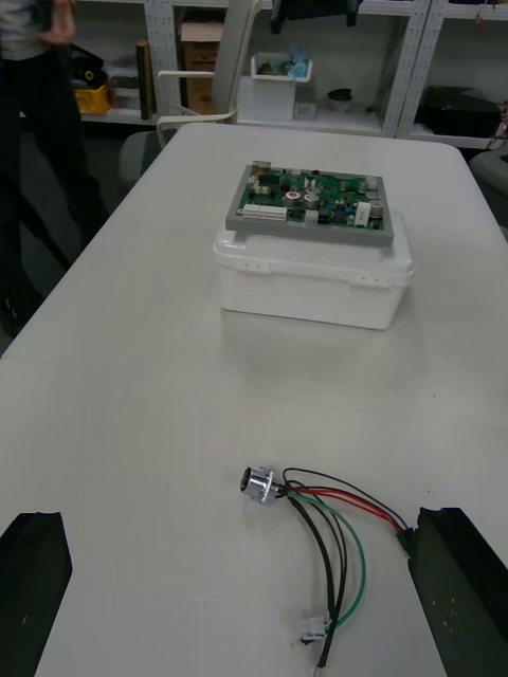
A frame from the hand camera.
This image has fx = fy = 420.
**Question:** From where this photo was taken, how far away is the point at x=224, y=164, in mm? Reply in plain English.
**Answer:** Measured from the camera, the point at x=224, y=164 is 972 mm away.

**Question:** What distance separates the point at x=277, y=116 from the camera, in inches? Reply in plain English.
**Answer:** Seen from the camera, the point at x=277, y=116 lies at a depth of 105.1 in.

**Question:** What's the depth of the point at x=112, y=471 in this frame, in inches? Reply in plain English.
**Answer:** The depth of the point at x=112, y=471 is 16.5 in.

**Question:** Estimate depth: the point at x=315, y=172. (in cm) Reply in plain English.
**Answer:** From the viewpoint of this photo, the point at x=315, y=172 is 57.3 cm away.

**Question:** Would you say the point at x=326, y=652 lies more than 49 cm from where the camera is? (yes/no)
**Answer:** No.

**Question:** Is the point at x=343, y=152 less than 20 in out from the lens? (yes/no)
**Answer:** No.

